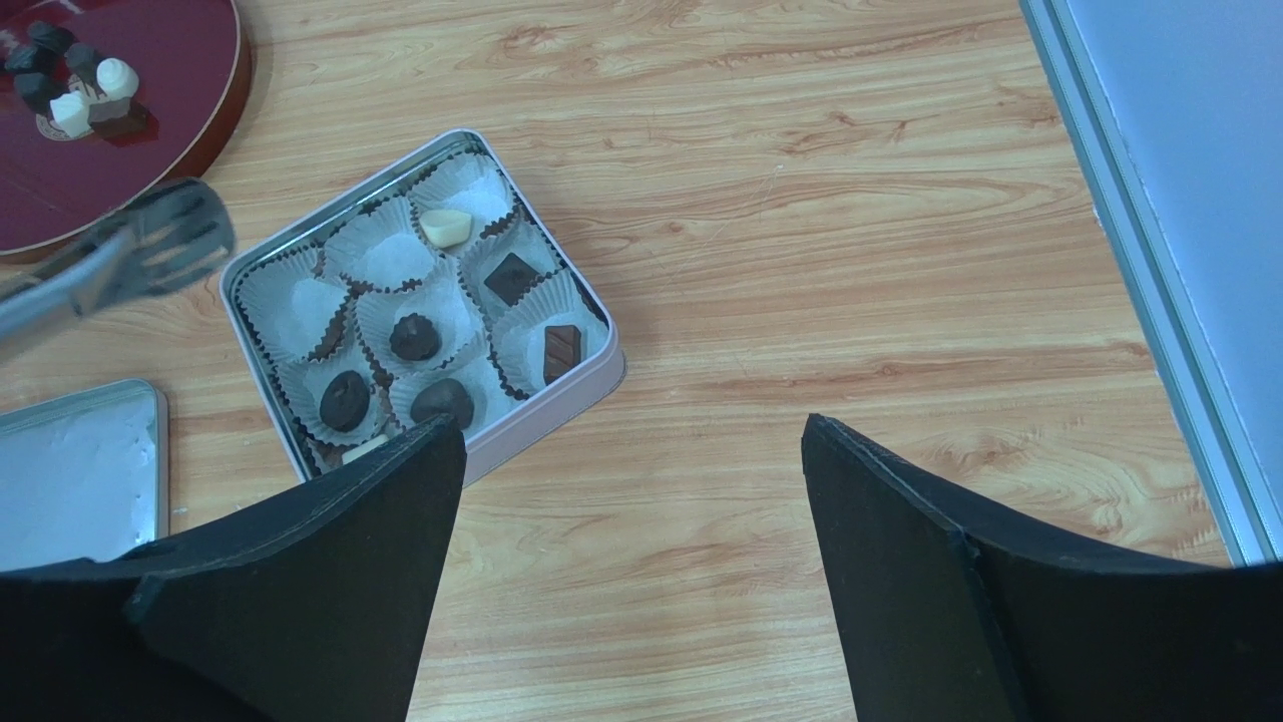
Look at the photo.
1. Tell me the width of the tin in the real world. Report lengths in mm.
My estimate is 191 mm.
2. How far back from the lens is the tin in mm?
Looks like 358 mm.
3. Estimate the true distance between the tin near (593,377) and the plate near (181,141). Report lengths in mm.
Estimated: 394 mm.
